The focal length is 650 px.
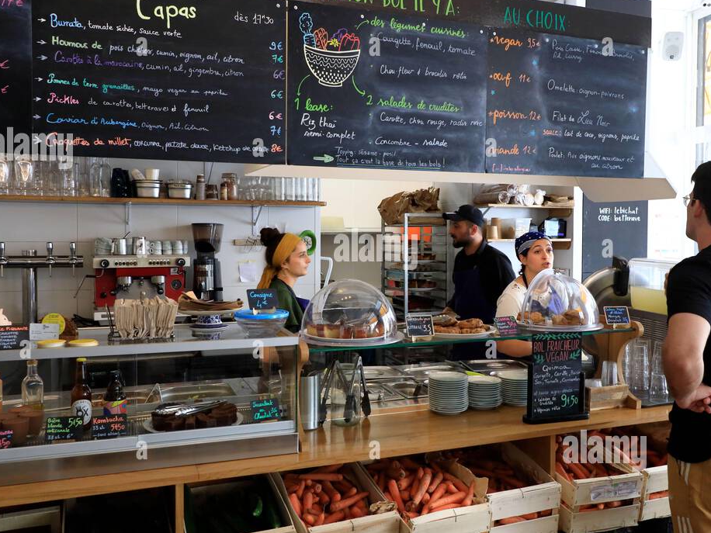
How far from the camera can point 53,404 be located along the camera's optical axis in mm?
2196

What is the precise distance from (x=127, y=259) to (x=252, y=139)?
3020 mm

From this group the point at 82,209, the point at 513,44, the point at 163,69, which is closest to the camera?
the point at 163,69

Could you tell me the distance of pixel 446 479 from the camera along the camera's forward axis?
8.39 feet

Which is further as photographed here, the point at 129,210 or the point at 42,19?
the point at 129,210

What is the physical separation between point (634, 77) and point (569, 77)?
0.45 metres

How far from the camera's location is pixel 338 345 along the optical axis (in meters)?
2.36

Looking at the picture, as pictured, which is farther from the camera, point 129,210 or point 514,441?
point 129,210

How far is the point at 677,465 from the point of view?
7.41 ft

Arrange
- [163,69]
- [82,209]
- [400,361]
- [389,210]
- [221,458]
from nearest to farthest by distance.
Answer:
[221,458] → [163,69] → [400,361] → [82,209] → [389,210]

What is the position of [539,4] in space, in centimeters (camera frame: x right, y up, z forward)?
(90, 128, 321)

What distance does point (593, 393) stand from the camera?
287 cm

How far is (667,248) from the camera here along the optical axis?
715 cm

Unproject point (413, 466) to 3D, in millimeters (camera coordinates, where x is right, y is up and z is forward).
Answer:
(239, -827, 2668)

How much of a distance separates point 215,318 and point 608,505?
1.77m

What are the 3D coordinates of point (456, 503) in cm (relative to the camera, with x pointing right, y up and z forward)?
(37, -88, 240)

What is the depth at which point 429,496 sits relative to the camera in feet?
8.02

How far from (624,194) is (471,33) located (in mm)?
1260

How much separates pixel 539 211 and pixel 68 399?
6033 millimetres

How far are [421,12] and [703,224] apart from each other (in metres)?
1.58

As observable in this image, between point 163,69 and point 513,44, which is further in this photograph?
point 513,44

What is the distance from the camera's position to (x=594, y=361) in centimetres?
311

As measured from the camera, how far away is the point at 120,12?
8.47ft
